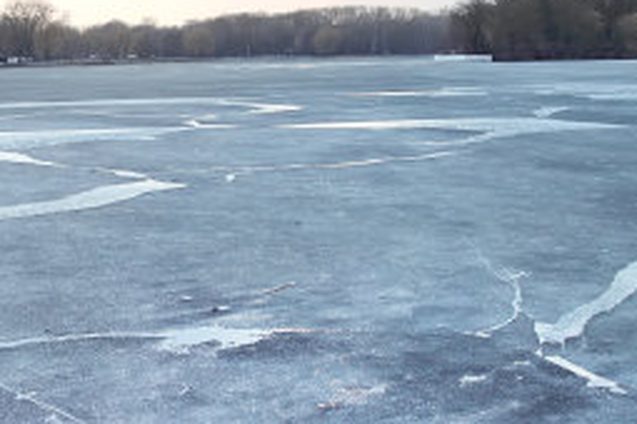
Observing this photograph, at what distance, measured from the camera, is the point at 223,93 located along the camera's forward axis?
32412mm

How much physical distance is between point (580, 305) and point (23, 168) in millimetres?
7989

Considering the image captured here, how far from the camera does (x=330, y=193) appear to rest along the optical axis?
1013 centimetres

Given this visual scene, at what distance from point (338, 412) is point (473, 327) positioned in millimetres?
1503

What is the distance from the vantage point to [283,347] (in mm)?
5123

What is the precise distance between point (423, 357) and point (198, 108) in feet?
64.3

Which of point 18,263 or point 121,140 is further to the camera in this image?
point 121,140

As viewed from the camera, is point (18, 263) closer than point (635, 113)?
Yes

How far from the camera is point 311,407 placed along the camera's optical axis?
4306 millimetres

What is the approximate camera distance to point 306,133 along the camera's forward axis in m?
16.6

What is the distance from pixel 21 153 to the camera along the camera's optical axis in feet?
45.0

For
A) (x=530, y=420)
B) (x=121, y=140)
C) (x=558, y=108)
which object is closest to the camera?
(x=530, y=420)

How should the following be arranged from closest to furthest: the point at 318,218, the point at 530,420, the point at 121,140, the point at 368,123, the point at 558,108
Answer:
the point at 530,420 < the point at 318,218 < the point at 121,140 < the point at 368,123 < the point at 558,108

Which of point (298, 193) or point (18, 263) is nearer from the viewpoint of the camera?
point (18, 263)

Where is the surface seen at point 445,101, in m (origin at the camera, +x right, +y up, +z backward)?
(3.23, 2.86, -26.13)

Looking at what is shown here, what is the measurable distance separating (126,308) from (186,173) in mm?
5852

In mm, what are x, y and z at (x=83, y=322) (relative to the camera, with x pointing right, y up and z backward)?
(-1289, -609, -5514)

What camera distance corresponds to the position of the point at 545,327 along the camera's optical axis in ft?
18.2

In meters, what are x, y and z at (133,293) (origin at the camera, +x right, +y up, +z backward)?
(-1.13, -0.50, -6.17)

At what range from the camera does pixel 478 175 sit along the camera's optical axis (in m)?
11.5

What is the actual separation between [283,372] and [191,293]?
161cm

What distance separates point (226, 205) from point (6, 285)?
324cm

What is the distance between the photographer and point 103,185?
34.9 feet
